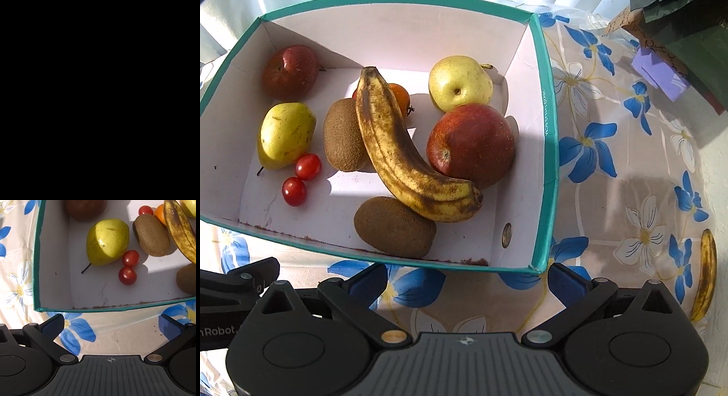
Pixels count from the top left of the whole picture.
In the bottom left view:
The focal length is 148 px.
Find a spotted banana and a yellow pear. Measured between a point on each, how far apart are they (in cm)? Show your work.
Spotted banana: pixel (187, 236), depth ≈ 17.7 cm
Yellow pear: pixel (107, 240), depth ≈ 17.9 cm
Gap across the image ≈ 11.0 cm
Depth gap = 17.9 - 17.7 = 0.2 cm
Distance = √(gap across the image² + depth gap²) = √(11.0² + 0.2²) = 11.0 cm
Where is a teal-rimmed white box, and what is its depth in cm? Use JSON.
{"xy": [39, 248], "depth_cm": 13.6}
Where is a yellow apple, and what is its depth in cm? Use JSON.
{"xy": [194, 201], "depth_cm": 18.9}
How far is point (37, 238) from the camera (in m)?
0.132
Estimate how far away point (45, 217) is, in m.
0.148
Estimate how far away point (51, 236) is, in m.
0.167
